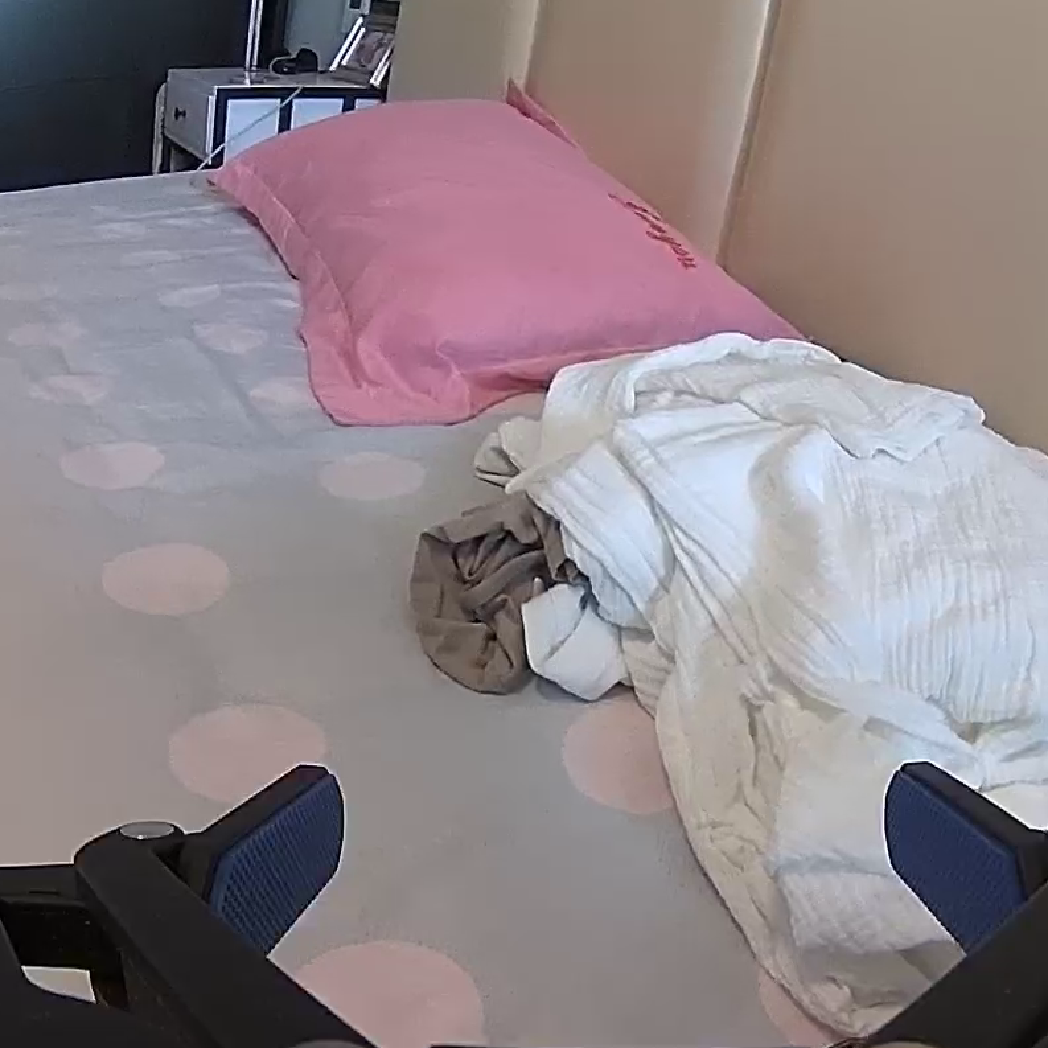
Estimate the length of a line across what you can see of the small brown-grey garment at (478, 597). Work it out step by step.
True span ≈ 9.7 cm
Edges: (444, 674), (524, 496)
Apparent span = √((524 − 444)² + (674 − 496)²) = 195 px
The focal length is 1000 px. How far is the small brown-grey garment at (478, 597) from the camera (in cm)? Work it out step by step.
Distance from the camera = focal length × true span ÷ apparent span = 1000 × 9.7 ÷ 195 = 49.7 cm
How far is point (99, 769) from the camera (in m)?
0.356
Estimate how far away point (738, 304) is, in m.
0.816
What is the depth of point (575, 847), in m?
0.379
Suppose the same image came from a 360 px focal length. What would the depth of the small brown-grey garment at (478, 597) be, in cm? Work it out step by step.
Distance from the camera = focal length × true span ÷ apparent span = 360 × 9.7 ÷ 195 = 17.9 cm
